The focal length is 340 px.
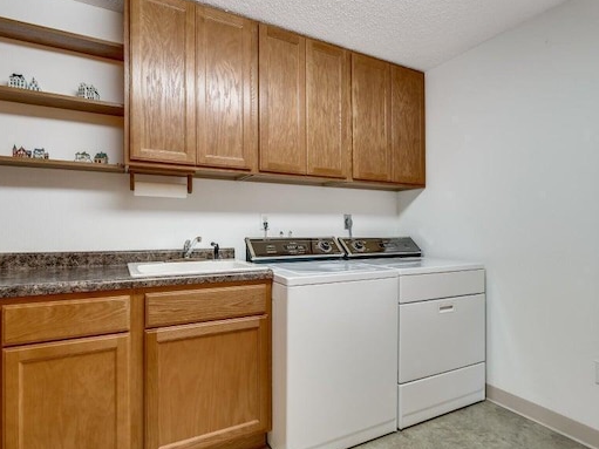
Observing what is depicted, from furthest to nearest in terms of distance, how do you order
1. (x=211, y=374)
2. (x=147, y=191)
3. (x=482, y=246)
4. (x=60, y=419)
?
1. (x=482, y=246)
2. (x=147, y=191)
3. (x=211, y=374)
4. (x=60, y=419)

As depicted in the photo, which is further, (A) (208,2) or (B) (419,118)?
(B) (419,118)

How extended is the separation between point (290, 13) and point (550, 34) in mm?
1473

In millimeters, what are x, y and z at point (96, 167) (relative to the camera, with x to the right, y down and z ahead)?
(-1049, -298, 1729)

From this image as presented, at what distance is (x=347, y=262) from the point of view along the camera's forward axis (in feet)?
7.78

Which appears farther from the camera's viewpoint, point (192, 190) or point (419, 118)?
point (419, 118)

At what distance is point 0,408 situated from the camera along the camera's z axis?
124 centimetres

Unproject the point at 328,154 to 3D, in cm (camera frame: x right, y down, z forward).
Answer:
(19, -47, 226)

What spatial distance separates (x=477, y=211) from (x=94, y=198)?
2405mm

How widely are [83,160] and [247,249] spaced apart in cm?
104

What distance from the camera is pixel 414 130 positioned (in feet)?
8.77

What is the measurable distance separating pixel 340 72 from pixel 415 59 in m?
0.64

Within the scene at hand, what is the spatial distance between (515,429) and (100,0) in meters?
3.27

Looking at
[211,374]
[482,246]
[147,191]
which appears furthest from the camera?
[482,246]

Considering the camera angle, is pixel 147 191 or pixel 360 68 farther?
pixel 360 68

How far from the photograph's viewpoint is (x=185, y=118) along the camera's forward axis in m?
1.80

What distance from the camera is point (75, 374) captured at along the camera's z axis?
4.39 ft

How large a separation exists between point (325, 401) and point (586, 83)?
210cm

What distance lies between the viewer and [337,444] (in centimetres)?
173

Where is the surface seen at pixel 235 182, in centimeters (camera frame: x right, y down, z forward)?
(-44, -29, 229)

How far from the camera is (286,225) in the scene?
8.08ft

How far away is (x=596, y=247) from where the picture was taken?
178 cm

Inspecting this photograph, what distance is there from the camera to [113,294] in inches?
55.1
